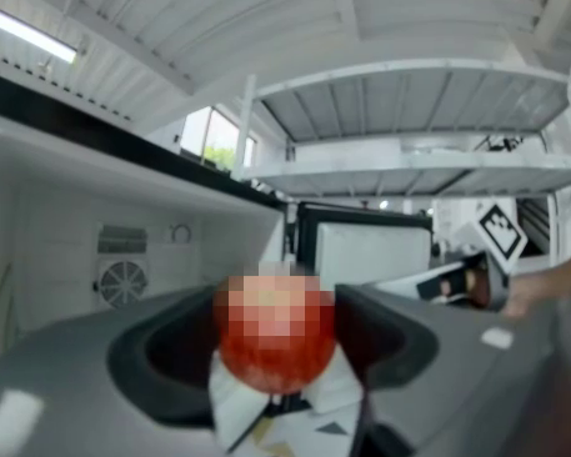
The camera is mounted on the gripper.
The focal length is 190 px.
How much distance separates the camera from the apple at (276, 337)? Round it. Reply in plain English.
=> The apple at (276, 337) sits about 0.08 m away.
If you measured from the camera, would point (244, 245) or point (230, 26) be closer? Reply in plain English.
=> Point (244, 245) is closest.
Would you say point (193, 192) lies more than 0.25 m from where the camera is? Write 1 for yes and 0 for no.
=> 0
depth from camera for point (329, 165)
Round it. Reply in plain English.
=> 0.62 m, roughly.
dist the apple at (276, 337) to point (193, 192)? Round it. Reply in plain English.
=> Roughly 0.14 m.
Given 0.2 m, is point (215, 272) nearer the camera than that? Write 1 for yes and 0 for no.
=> 0
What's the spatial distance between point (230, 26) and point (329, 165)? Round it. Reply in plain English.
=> The distance is about 1.64 m.
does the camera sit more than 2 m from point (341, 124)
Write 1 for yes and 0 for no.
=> 0
